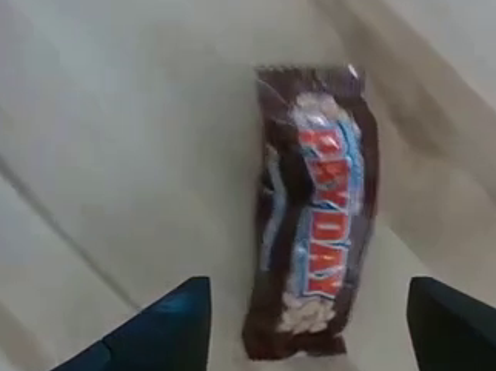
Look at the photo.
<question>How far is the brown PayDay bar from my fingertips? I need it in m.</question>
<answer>0.050 meters</answer>
